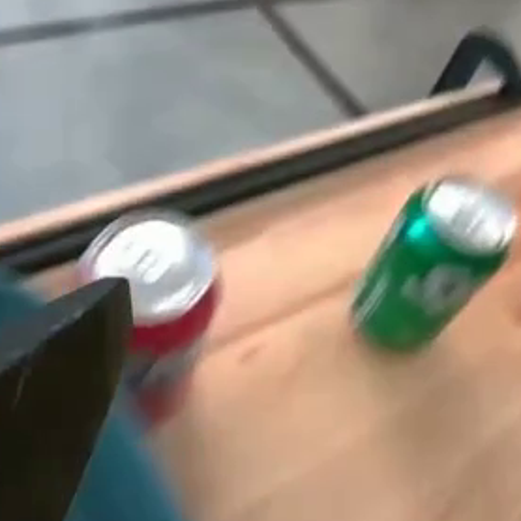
**Question:** Suppose the robot is aiming for the green can at 445,246 but is positioned above the red can at 154,252 by mistake. To fix this, should it move right or left?
**Answer:** right

**Question:** Which direction, as seen by the camera, would carry the red can at 154,252 toward the green can at 445,246 rather than away from it: left or right?
**Answer:** right

